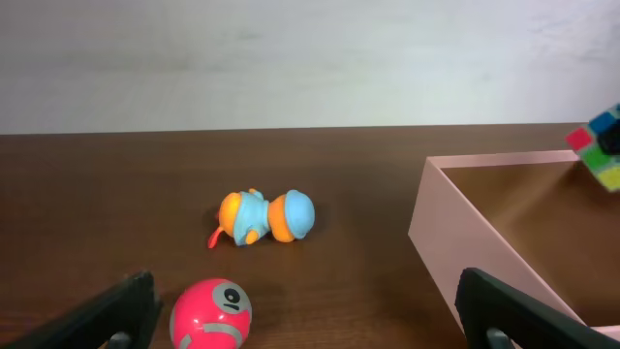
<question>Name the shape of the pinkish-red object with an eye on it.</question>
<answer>Round, like a ball.</answer>
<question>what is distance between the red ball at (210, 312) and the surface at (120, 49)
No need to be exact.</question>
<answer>20 inches.</answer>
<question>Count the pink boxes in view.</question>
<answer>One.</answer>
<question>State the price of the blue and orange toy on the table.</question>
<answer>Can't tell from the photo.</answer>
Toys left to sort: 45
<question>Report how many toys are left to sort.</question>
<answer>There are 45 toys left to sort.</answer>
